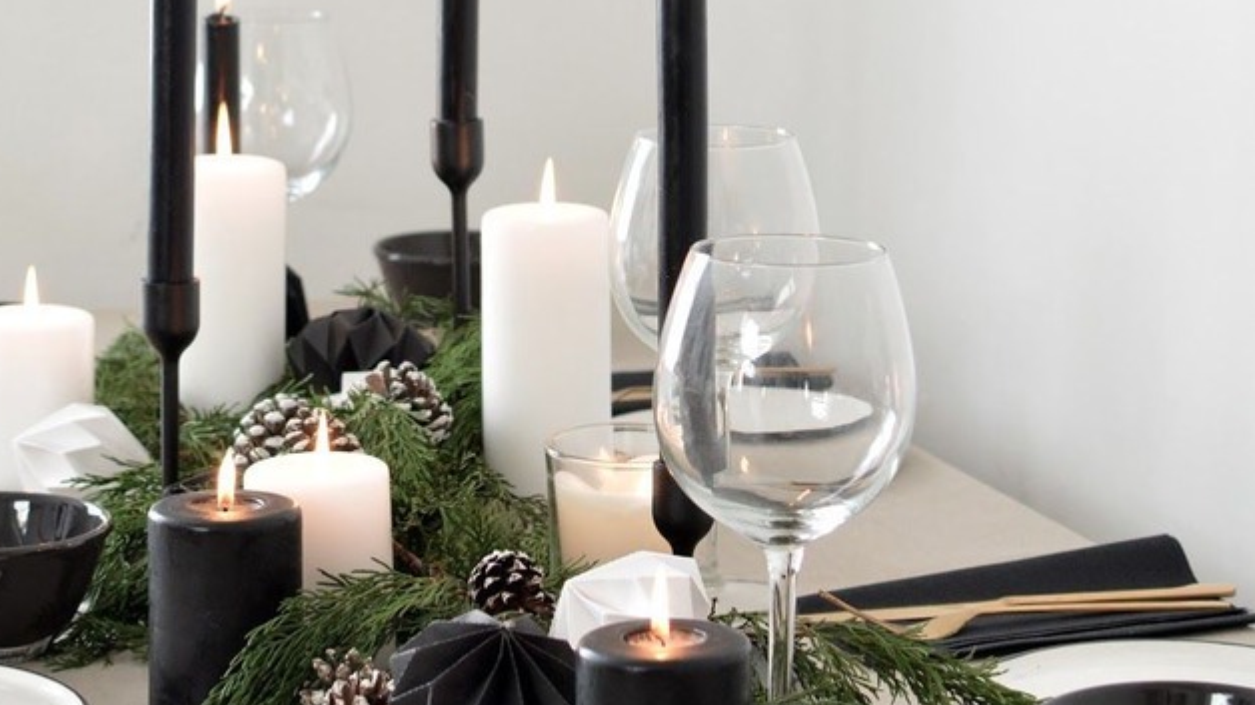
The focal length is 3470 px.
Which lies at a shorter distance from the camera: the wine glass @ (784, 394) or the white wax pillar candle @ (542, 328)?
wine glass
Please work out how wide the white wax pillar candle @ (542, 328) is. I need it in feet.
0.2
Width across the wine glass @ (784, 394), please. I need it in feet.
0.3
What's the overall length of the white wax pillar candle @ (542, 328) (feet)?
0.6
